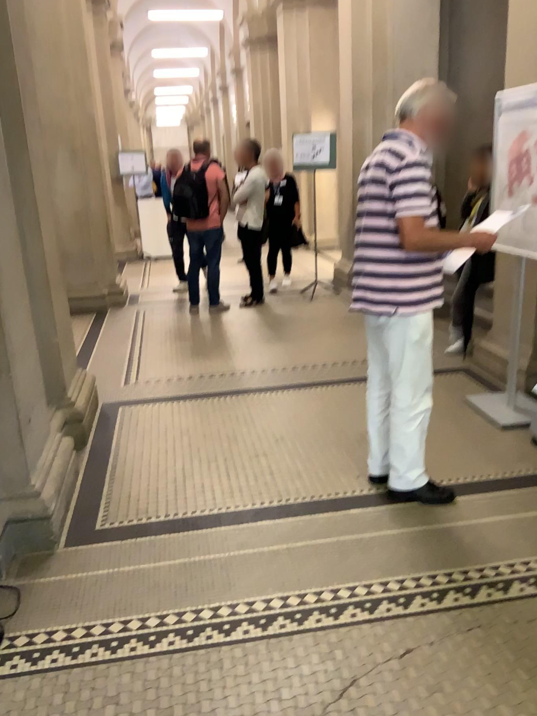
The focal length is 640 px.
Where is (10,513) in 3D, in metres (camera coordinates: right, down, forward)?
(-1.05, 0.63, 2.60)

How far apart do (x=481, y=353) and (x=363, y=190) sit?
2.29 meters

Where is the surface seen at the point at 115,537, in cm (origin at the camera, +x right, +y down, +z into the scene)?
(-66, 78, 276)

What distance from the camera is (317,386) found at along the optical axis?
14.6ft

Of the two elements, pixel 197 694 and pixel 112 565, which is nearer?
pixel 197 694

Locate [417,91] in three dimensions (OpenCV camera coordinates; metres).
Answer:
(0.62, -1.11, 2.68)

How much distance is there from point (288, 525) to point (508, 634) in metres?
1.01

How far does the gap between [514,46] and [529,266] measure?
4.44ft

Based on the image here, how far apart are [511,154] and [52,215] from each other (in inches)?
101

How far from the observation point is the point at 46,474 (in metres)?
2.83

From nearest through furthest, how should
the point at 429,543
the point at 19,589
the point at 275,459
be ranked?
the point at 19,589 → the point at 429,543 → the point at 275,459

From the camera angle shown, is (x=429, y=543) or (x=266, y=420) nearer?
(x=429, y=543)

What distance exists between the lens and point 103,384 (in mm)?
4672

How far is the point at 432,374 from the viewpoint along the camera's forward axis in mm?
4477

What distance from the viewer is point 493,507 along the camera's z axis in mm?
2823

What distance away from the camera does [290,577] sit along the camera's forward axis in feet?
7.95

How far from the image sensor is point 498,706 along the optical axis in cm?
180

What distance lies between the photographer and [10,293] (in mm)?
2585

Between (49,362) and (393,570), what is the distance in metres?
2.06

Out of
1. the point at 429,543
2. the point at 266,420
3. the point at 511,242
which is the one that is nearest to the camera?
the point at 429,543

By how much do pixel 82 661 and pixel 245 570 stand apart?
67 cm

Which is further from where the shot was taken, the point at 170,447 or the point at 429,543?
the point at 170,447

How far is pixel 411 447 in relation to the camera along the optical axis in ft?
9.33
